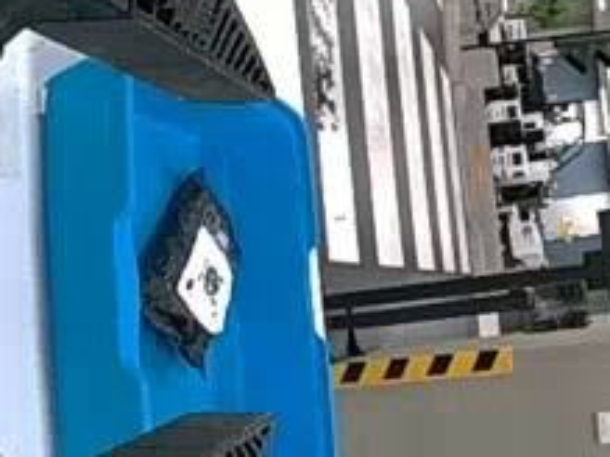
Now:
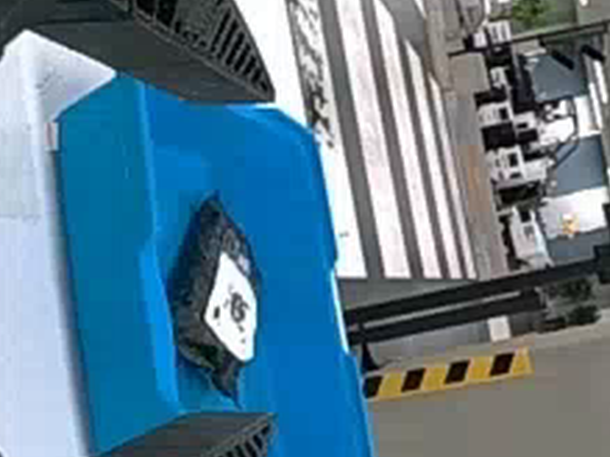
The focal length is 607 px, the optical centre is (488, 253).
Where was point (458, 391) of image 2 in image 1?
[438, 384]
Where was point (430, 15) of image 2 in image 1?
[447, 6]
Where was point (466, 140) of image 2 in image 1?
[472, 135]
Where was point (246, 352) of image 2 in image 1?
[217, 325]
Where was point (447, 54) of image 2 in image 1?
[460, 47]
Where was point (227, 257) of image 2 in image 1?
[205, 232]
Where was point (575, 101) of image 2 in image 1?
[584, 106]
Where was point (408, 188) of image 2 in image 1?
[409, 177]
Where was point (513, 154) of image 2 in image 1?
[518, 153]
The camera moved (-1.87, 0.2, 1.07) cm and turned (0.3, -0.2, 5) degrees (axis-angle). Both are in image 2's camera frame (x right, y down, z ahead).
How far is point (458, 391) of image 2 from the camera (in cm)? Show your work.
Same point in image 1: (438, 384)
Lens distortion: small
Without the rotation = (438, 384) rotated by (-0.3, 0.2, -5) degrees = (452, 391)
Disparity in x = 452 - 458 = -6 px, too small to triangulate
Depth by eye ≈ 250.9 cm
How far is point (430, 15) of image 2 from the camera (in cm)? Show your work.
Same point in image 1: (447, 6)
Lens distortion: small
Without the rotation = (447, 6) rotated by (-0.3, 0.2, -5) degrees = (428, 14)
Disparity in x = 428 - 430 = -2 px, too small to triangulate
Depth by eye ≈ 674.8 cm
